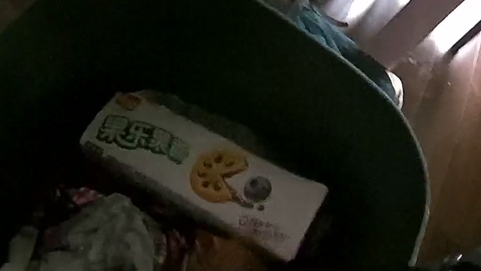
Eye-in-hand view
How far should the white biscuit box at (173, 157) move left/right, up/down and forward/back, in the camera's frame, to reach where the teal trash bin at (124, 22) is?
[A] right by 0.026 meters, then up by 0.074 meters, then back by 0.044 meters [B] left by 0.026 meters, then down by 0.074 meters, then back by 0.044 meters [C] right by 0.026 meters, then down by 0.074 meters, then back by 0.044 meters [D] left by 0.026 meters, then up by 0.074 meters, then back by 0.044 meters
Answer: D
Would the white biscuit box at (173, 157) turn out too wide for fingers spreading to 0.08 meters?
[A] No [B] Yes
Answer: A
